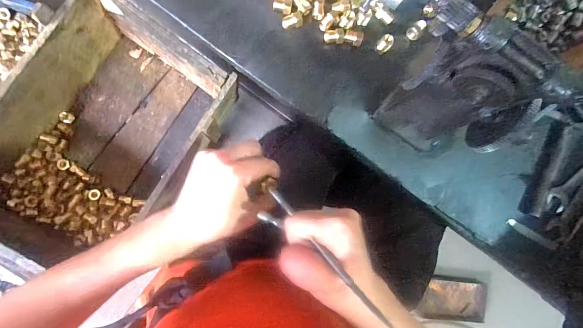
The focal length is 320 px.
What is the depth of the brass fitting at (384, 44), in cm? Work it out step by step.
Opposite edges: (393, 35), (377, 51)
True span ≈ 2.7 cm
Apparent span = √((393 − 377)² + (51 − 35)²) = 23 px
Depth = focal length × true span / apparent span = 320 × 2.7 / 23 = 37.6 cm
